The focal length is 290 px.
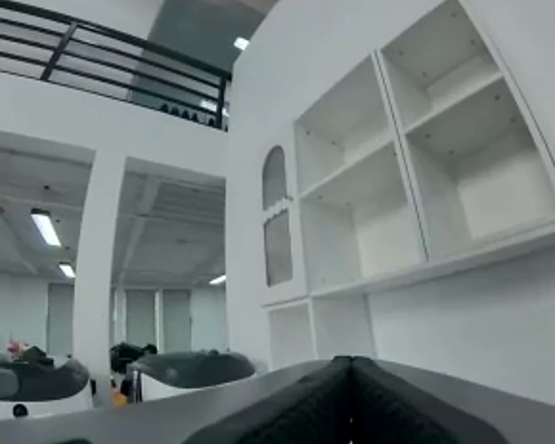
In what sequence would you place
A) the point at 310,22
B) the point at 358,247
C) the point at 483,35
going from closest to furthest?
the point at 483,35
the point at 358,247
the point at 310,22

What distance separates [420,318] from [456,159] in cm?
49.0

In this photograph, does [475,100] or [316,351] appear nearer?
[475,100]

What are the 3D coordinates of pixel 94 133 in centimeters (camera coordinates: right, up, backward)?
(-132.3, 61.2, -195.1)

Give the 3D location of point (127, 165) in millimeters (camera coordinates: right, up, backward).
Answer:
(-1140, 412, -2139)

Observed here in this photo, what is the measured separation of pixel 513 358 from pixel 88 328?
6.591ft

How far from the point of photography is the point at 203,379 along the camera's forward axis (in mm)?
1174

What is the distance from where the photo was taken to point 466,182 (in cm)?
68.5

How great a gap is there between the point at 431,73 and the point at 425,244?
61.4 cm

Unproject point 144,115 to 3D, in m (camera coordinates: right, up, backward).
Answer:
(-1.062, 0.809, -2.189)

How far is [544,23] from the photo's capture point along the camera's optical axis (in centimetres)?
50.0

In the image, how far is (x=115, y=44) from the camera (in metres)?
2.532

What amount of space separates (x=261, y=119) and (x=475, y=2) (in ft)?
4.968

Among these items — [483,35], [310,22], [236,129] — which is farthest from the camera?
[236,129]

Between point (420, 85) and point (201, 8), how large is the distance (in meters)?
3.996

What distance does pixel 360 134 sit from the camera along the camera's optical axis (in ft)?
3.542

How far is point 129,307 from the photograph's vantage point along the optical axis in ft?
21.467

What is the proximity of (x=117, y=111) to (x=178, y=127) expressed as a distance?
0.485 m

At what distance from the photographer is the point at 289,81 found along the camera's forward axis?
172.7 centimetres

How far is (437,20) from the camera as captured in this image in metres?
0.601

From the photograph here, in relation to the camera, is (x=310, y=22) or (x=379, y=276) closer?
(x=379, y=276)

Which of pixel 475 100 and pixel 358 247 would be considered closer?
pixel 475 100

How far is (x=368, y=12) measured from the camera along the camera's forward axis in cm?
117.8
